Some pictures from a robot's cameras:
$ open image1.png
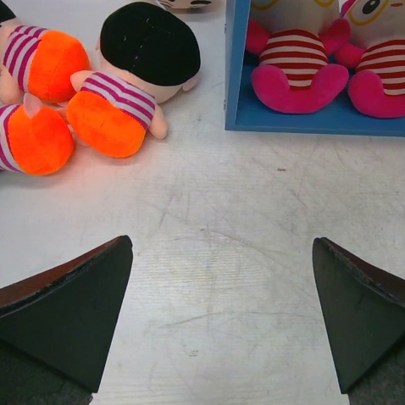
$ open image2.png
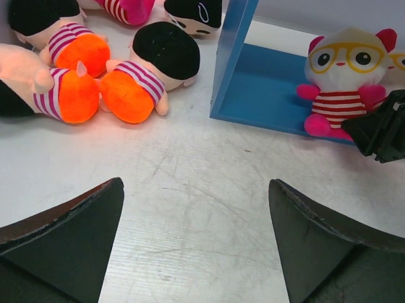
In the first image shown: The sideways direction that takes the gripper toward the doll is left.
